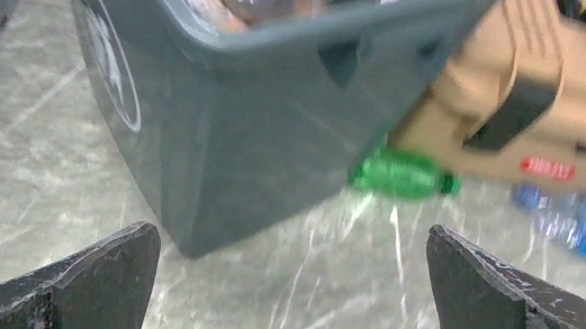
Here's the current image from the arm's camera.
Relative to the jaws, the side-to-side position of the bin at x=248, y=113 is 3 cm to the left.
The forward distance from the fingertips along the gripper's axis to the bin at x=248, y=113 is 12 cm.
